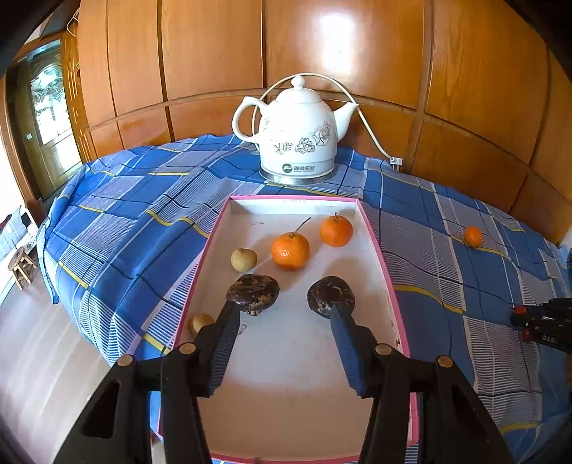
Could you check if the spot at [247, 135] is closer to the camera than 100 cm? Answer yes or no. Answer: Yes.
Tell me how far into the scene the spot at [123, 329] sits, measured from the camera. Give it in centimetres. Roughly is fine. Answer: 16
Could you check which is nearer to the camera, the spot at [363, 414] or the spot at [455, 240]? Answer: spot at [363, 414]
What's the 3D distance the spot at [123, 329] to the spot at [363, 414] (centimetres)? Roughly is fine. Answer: 23
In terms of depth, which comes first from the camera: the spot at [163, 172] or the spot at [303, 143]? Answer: spot at [303, 143]
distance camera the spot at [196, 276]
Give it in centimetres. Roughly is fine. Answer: 20
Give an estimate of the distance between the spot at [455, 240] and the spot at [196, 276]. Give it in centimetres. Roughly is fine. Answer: 39
